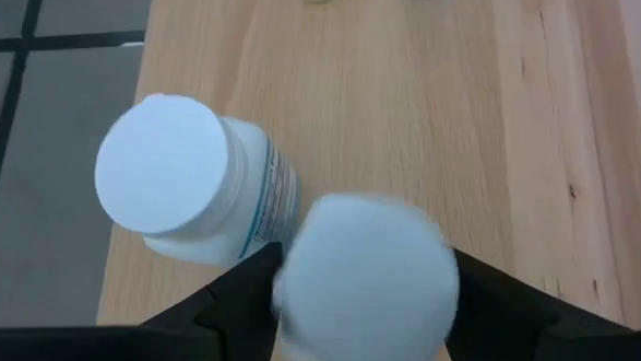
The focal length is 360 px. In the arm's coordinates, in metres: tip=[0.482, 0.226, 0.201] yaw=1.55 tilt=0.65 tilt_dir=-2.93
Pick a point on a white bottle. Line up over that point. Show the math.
White bottle: pixel (366, 287)
Where the gripper would land: (352, 258)
Offset right in the image ~ 0.006 m
Offset up in the image ~ -0.010 m
Image right, in the arm's axes = (cos(yaw), sin(yaw)) = (cos(1.55), sin(1.55)) = (0.021, 1.000)
Image up, in the arm's axes = (-sin(yaw), cos(yaw)) = (-1.000, 0.021)
Move = offset right * image right + offset up * image up = 0.006 * (0.021, 1.000) + (-0.010) * (-1.000, 0.021) = (0.010, 0.006) m
New position = tip + move = (0.482, 0.226) + (0.010, 0.006) = (0.492, 0.232) m
Distance to move = sqrt(0.010**2 + 0.006**2) = 0.012 m
Already lined up (within 0.02 m)? 0.012 < 0.02, so yes
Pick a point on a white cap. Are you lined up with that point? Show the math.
White cap: pixel (165, 152)
Where the gripper would land: (352, 258)
Offset right in the image ~ -0.048 m
Offset up in the image ~ 0.026 m
Image right, in the arm's axes = (cos(yaw), sin(yaw)) = (cos(1.55), sin(1.55)) = (0.021, 1.000)
Image up, in the arm's axes = (-sin(yaw), cos(yaw)) = (-1.000, 0.021)
Move = offset right * image right + offset up * image up = -0.048 * (0.021, 1.000) + 0.026 * (-1.000, 0.021) = (-0.027, -0.047) m
New position = tip + move = (0.482, 0.226) + (-0.027, -0.047) = (0.455, 0.179) m
Distance to move = sqrt((-0.027)**2 + (-0.047)**2) = 0.054 m
Lined up (within 0.02 m)? 0.054 >= 0.02, so no
